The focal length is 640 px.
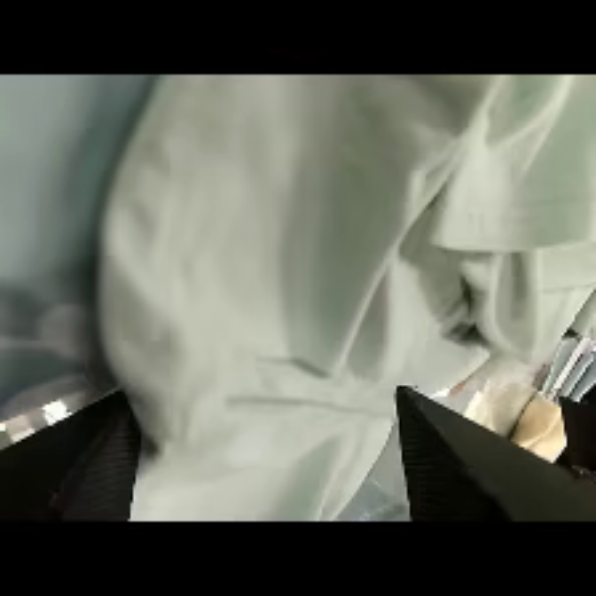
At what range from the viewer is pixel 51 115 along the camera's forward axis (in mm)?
120

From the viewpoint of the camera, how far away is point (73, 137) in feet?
0.411

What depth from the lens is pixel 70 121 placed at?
12.3 centimetres

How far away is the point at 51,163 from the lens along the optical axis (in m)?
0.125

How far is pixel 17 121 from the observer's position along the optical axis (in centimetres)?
11.5
